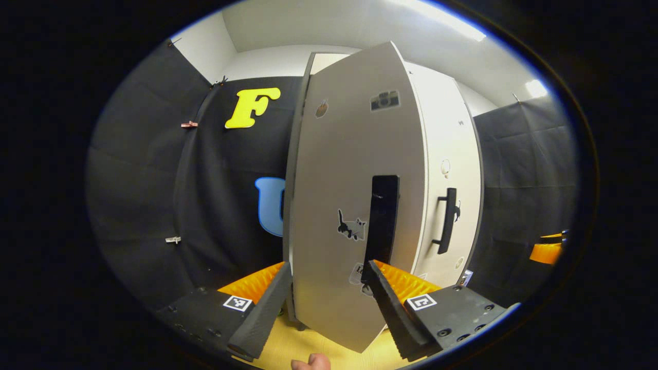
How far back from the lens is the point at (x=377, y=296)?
9.7 centimeters
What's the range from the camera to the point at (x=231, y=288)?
7.6 centimeters
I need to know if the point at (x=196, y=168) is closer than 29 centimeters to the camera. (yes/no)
No
